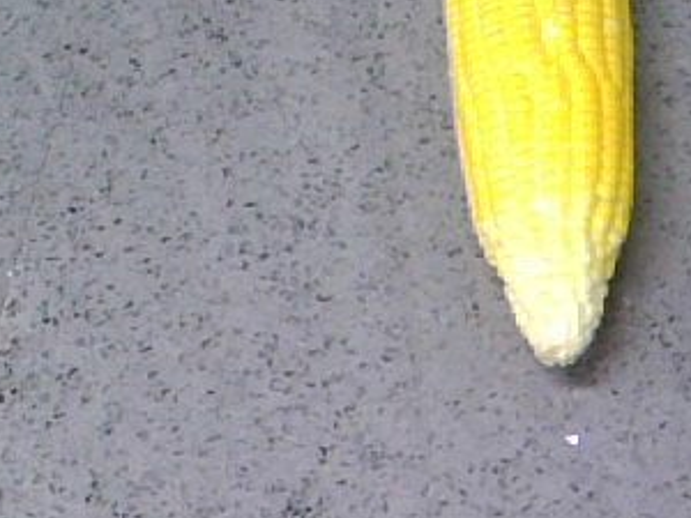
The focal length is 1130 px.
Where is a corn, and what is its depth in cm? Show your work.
Pixel: (537, 14)
Opposite edges: (457, 121), (631, 107)
Apparent size = √((631 - 457)² + (121 - 107)²) = 175 px
Actual size ≈ 4.4 cm
Distance from the camera = focal length × actual size / apparent size = 1130 × 4.4 / 175 = 28.4 cm
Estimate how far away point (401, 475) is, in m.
0.269
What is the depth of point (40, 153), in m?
0.325
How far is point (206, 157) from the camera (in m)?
0.322
